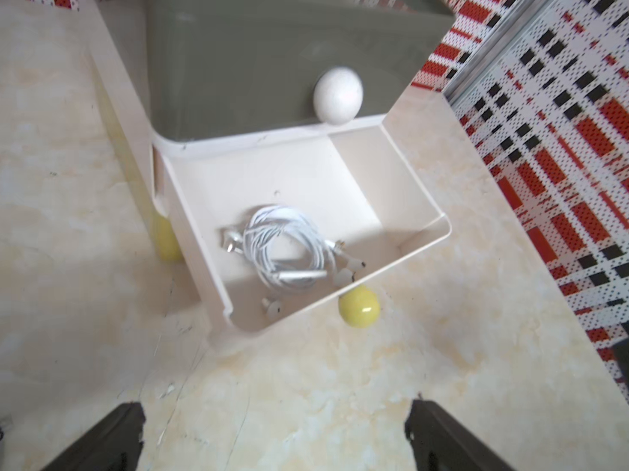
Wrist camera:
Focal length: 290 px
To get my fingers lined up with the white knob @ (338, 95), which way and how far do I move sideways? (Unit: cm) Digits only. Use signs: + is right. 3.5
To get my fingers lined up with the yellow knob @ (359, 306), which way and how far do I move sideways? (Unit: cm) Digits only. Positive means right. 5.7
To get my fingers lined up with the coiled white earphones, which way and how far do I move sideways? (Unit: cm) Digits only. Positive means right. 0.4
To get my fingers lined up with the mustard tier @ (166, 240), which way and how far do I move sideways? (Unit: cm) Digits only. Count right as positive. -8.9
To get my fingers lined up with the dark grey tier @ (260, 58), which way and how far do I move sideways? (Unit: cm) Digits only. Use signs: + is right. -0.7
From the end effector's own viewpoint, up or down to point at the white knob @ (338, 95)? up
